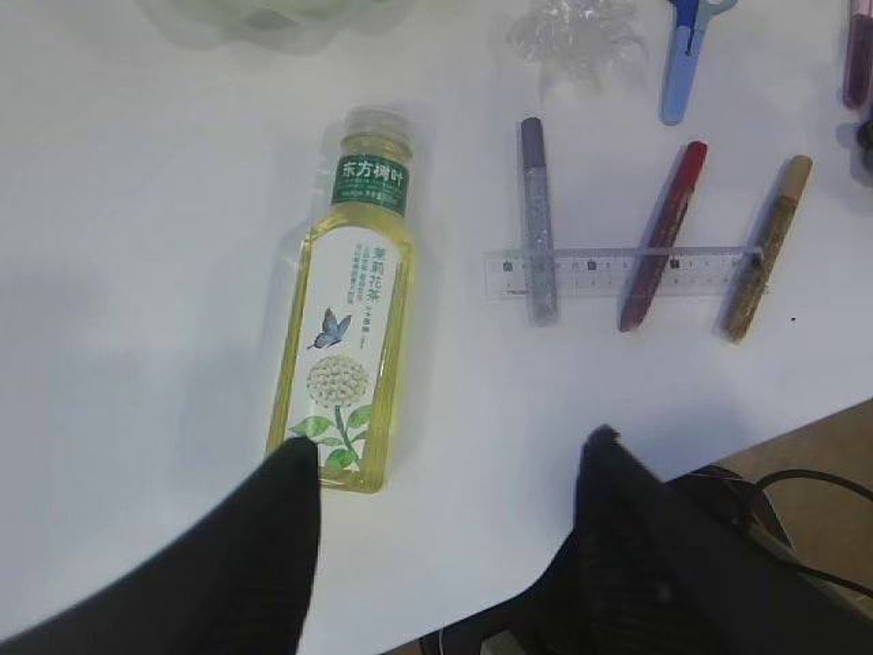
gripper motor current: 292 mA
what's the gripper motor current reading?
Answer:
292 mA
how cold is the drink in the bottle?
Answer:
Can't tell its temperature from a photo.
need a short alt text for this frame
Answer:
A bottled drink, pens, a clear ruler and blue scissors lie on a white table in front of a dark gripper.
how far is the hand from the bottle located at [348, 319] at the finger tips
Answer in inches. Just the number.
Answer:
8.3
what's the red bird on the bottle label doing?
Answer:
It's a blue butterfly, not a red bird.
